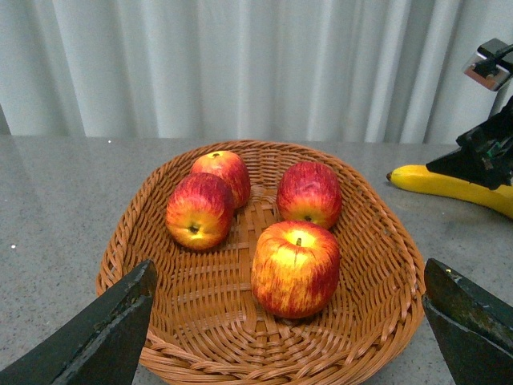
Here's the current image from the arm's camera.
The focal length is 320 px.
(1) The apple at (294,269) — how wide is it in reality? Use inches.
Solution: 2.5 inches
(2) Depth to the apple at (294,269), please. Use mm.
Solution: 220 millimetres
